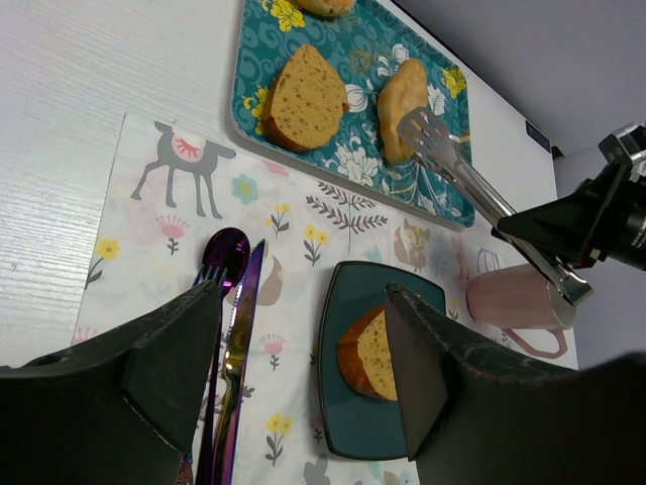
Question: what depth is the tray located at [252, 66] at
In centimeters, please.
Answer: 38.1 centimeters

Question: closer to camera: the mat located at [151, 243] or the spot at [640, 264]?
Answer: the mat located at [151, 243]

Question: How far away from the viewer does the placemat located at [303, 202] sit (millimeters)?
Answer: 391 millimeters

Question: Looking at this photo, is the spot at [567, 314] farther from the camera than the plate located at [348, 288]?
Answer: yes

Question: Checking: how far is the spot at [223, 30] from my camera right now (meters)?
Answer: 0.372 meters

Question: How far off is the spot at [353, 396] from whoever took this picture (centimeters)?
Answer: 36.7 centimeters

